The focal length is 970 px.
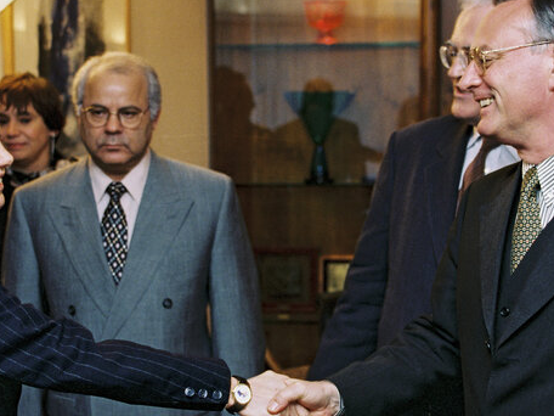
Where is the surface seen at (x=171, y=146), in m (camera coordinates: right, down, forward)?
(-0.48, -0.28, 4.44)

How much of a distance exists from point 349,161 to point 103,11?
1.25 m

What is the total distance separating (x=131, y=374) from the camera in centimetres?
192

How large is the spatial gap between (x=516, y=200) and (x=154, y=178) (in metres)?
1.13

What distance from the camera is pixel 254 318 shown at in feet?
9.24

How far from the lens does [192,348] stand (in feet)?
8.90

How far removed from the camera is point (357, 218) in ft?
14.1

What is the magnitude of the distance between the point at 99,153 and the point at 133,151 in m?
0.10

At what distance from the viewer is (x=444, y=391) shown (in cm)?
225

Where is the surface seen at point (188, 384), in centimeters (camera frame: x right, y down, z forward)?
(-18, 37, 200)

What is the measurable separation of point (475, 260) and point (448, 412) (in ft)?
1.56

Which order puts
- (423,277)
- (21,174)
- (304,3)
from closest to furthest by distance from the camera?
(423,277)
(21,174)
(304,3)

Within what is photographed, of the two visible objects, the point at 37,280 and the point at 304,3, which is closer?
the point at 37,280

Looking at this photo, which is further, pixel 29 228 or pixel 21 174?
pixel 21 174

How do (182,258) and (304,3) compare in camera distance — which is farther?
(304,3)

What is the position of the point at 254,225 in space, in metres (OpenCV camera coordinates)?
(-0.10, 0.08, 4.42)

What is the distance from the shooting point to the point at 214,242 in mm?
2772

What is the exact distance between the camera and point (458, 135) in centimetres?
253

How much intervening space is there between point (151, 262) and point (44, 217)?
0.35 metres

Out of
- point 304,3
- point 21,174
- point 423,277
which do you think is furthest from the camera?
point 304,3

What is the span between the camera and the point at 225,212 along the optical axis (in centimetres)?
279

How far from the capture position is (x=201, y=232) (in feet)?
8.97

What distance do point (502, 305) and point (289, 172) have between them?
2.54m
